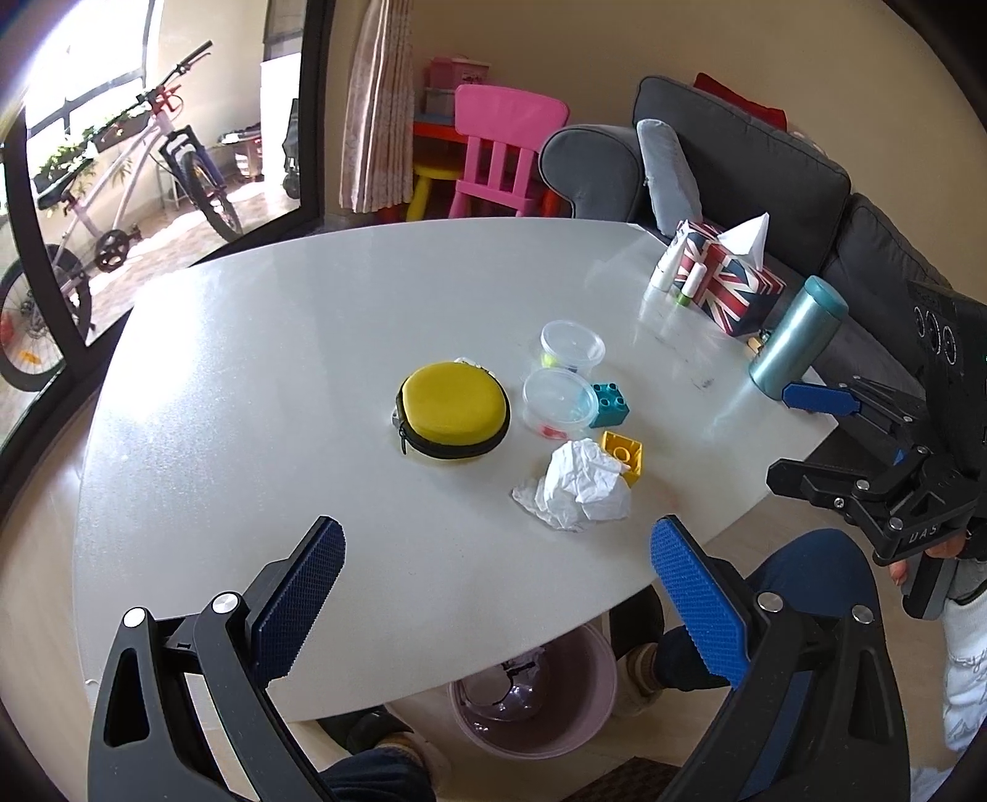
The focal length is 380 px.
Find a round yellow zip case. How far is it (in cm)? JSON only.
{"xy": [454, 410], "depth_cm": 24.8}
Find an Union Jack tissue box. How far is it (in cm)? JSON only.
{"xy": [738, 293], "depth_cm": 42.2}
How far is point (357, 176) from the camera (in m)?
1.10
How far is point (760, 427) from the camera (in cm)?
35.3
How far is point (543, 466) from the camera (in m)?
0.28
